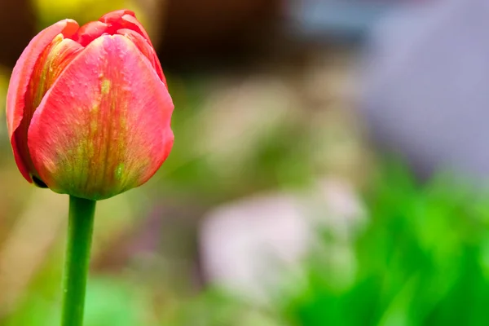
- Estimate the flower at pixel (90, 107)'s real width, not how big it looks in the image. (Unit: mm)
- around 53 mm
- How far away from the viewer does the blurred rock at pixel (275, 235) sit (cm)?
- around 85.9 cm
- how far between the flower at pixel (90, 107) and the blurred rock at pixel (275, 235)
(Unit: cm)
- around 55.3 cm
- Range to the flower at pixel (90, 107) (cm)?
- around 31.8 cm
